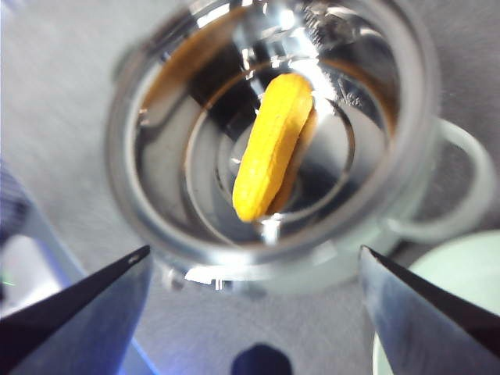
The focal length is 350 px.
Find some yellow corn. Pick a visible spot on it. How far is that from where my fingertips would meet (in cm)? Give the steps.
Where the fingertips would meet: pixel (255, 254), depth ≈ 13.4 cm
Yellow corn: pixel (273, 144), depth ≈ 28.9 cm
Forward = object depth − fingertip depth = 28.9 − 13.4 = 15.5 cm
Right of the fingertips ≈ 1.4 cm
Down from the fingertips ≈ -6.1 cm
Total distance = √(forward² + right² + down²) = √(15.5² + 1.4² + (-6.1)²) = 16.7 cm
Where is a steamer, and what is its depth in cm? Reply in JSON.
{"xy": [118, 157], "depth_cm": 26.2}
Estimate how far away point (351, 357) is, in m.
0.295
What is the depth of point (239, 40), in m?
0.304
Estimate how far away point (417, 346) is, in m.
0.076
